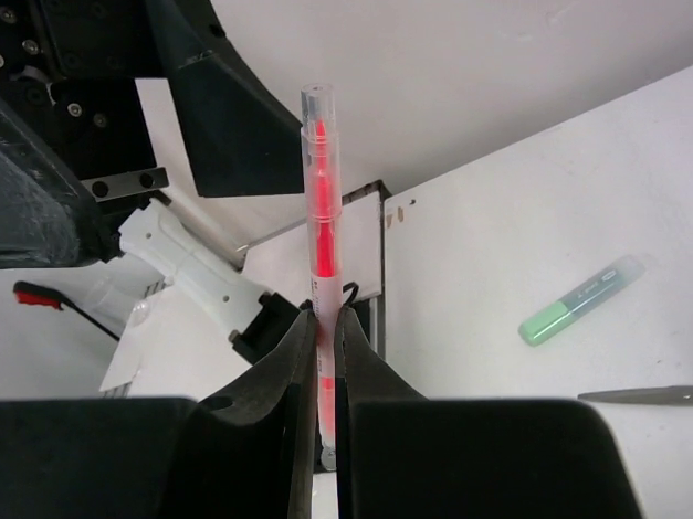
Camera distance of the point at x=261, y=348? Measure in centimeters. Approx. 39 centimeters
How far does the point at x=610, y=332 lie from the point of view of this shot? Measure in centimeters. Approx. 37 centimeters
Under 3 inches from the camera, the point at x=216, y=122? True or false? False
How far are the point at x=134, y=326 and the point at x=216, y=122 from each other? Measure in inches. Approx. 33 inches
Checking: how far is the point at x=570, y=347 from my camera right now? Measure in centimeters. Approx. 38 centimeters
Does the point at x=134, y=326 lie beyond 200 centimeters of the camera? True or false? False
